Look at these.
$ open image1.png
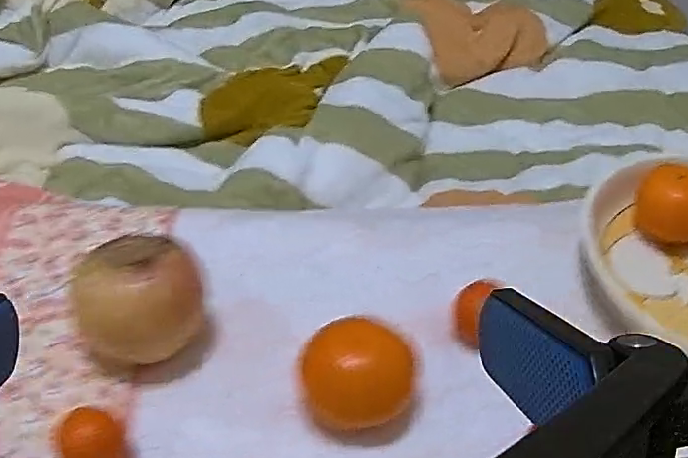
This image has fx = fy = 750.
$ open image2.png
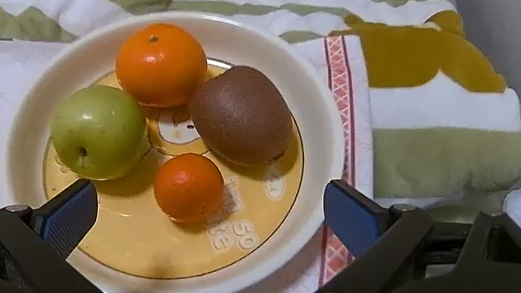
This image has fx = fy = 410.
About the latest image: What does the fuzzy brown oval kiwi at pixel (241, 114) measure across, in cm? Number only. 5.2
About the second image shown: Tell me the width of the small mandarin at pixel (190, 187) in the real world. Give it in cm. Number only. 3.7
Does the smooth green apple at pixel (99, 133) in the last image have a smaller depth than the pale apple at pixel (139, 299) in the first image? Yes
